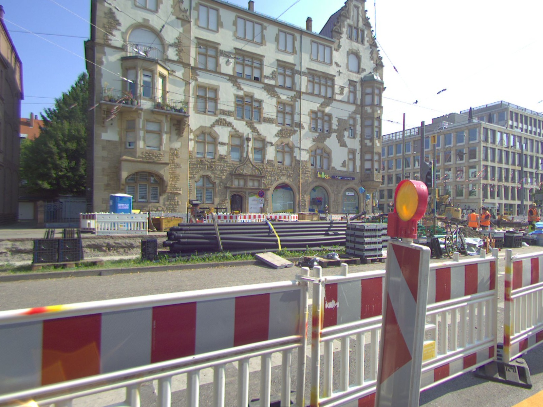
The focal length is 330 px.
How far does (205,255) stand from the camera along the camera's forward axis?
305 inches

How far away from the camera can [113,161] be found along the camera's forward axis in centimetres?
2485

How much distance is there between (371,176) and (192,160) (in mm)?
19265

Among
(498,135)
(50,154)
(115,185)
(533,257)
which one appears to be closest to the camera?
(533,257)

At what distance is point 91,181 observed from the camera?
24371 millimetres

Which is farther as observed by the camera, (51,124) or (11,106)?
(51,124)

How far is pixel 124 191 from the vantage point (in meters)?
20.7

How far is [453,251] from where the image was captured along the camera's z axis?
1040 centimetres

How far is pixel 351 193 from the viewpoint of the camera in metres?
37.1

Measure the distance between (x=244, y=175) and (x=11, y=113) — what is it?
67.7 feet

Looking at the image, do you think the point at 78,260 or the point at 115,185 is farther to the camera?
the point at 115,185

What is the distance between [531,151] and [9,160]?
97.1 meters

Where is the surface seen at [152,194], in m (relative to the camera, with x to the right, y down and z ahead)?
(-9.30, -0.69, 26.60)

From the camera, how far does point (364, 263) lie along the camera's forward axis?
7.96 m

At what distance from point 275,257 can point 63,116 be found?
52.5m

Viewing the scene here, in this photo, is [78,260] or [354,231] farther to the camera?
[354,231]

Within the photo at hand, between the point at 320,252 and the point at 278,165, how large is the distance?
78.0ft

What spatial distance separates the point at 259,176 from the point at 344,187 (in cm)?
1093

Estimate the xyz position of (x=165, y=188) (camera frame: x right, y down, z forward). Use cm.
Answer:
(-831, -116, 2649)

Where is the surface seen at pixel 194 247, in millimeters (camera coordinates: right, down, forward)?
(-1842, 1009, 8100)

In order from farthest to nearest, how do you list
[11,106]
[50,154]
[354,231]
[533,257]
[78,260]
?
[50,154]
[11,106]
[354,231]
[78,260]
[533,257]

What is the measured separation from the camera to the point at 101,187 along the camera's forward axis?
24.5 meters

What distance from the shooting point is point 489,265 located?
3105 mm
